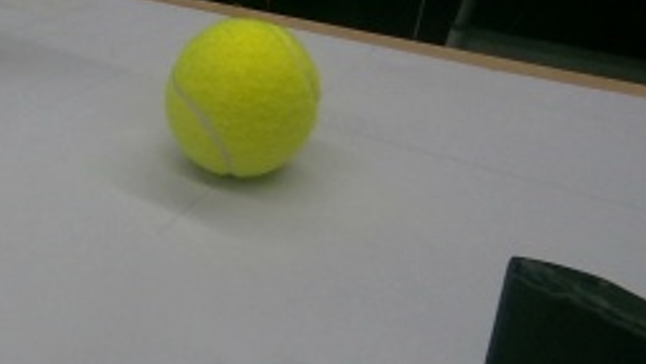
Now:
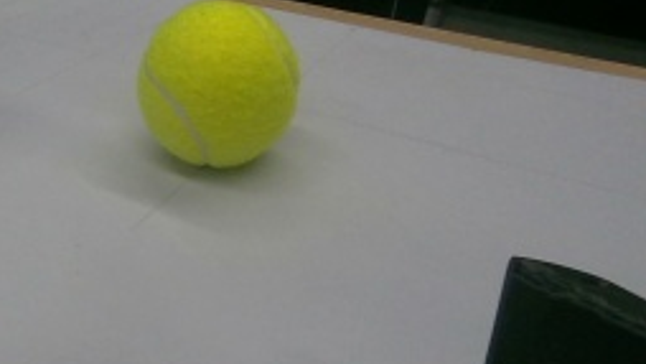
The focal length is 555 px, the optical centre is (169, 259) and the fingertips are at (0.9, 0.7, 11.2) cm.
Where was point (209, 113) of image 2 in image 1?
[234, 124]
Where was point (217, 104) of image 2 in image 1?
[241, 116]
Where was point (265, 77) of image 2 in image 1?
[287, 91]
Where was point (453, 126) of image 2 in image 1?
[470, 141]
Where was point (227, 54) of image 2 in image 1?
[251, 69]
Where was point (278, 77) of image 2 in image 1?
[299, 92]
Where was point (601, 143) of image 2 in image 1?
[613, 159]
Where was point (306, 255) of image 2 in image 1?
[324, 261]
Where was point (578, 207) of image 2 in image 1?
[589, 219]
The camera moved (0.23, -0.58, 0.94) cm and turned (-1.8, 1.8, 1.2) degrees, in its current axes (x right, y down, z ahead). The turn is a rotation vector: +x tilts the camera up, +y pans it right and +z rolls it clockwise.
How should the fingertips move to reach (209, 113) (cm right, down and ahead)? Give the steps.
In image 1: (234, 124)
Lens distortion: small
Corrected for the turn = (234, 124) rotated by (1.8, -1.8, -1.2) degrees = (214, 105)
Shift in y = 105 - 113 = -8 px, too small to triangulate
Depth: about 20.4 cm
Right of the camera = (x - centre x) * depth / focal length = (209 - 169) * 20.4 / 555 = 1.5 cm
Down from the camera = (y - centre y) * depth / focal length = (113 - 259) * 20.4 / 555 = -5.4 cm
Offset = (right, down, depth) - fingertips = (1.5, -5.4, 20.4) - (0.9, 0.7, 11.2) = (0.6, -6.1, 9.2) cm
Between the fingers? no
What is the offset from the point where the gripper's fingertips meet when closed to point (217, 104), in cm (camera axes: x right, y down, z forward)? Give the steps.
In image 1: (241, 116)
Lens distortion: small
Corrected for the turn = (241, 116) rotated by (1.8, -1.8, -1.2) degrees = (221, 96)
Shift in y = 96 - 104 = -8 px, too small to triangulate
Depth: about 20.2 cm
Right of the camera = (x - centre x) * depth / focal length = (217 - 169) * 20.2 / 555 = 1.7 cm
Down from the camera = (y - centre y) * depth / focal length = (104 - 259) * 20.2 / 555 = -5.6 cm
Offset = (right, down, depth) - fingertips = (1.7, -5.6, 20.2) - (0.9, 0.7, 11.2) = (0.8, -6.3, 9.0) cm
Between the fingers? no
